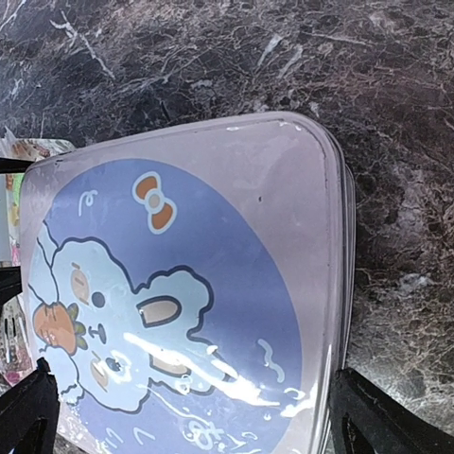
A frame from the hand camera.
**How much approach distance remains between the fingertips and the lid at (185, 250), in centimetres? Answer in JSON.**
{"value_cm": 4.3}

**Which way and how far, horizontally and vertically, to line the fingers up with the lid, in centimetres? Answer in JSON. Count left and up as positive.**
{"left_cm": 0.3, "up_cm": 2.8}

